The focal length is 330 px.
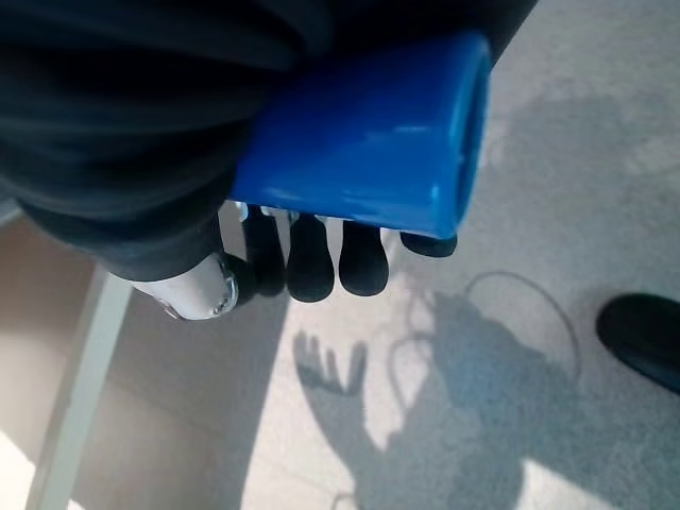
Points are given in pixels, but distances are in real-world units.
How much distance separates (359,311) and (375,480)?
0.18m

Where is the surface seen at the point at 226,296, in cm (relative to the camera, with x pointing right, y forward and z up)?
(-3.1, 10.9, -0.8)

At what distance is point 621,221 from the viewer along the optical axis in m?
0.32

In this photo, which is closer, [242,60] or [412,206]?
[242,60]

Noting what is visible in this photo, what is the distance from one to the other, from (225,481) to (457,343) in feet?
1.13

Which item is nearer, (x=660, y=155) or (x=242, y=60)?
(x=242, y=60)

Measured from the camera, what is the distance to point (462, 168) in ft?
0.25

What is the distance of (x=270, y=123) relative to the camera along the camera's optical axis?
0.237 ft

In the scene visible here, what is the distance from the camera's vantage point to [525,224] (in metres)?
0.35

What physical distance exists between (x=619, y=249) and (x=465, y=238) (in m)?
0.14

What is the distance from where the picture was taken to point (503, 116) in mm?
386

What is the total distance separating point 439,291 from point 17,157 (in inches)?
14.70

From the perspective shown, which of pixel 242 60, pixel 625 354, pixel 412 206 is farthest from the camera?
pixel 625 354

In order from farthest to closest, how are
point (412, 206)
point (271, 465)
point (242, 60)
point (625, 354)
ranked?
point (271, 465) → point (625, 354) → point (412, 206) → point (242, 60)

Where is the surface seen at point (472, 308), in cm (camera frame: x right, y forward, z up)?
(16.0, 36.1, -4.0)

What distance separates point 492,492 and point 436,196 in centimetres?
37.7

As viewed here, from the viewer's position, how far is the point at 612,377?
1.010ft

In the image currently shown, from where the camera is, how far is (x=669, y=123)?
1.051 feet

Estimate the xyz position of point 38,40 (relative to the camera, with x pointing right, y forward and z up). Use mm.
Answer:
(-31, 36, 25)

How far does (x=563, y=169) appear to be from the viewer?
0.35m

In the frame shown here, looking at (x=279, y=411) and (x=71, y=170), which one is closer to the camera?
(x=71, y=170)

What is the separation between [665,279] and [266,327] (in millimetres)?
426

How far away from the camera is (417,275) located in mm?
388
